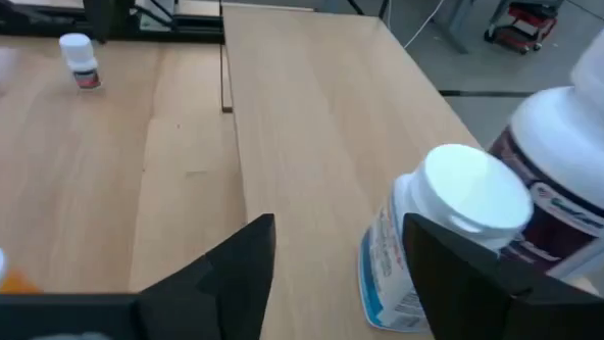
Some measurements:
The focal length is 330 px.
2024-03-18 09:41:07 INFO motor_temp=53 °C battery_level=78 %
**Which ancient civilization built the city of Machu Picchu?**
The Inca

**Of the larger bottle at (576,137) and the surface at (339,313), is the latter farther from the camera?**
yes

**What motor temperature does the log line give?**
53 °C

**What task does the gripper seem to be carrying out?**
It seems to be reaching for or handling a white-capped bottle.

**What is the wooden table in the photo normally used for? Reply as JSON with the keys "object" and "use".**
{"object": "table", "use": "holding things on a flat surface"}

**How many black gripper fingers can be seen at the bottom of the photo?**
Two

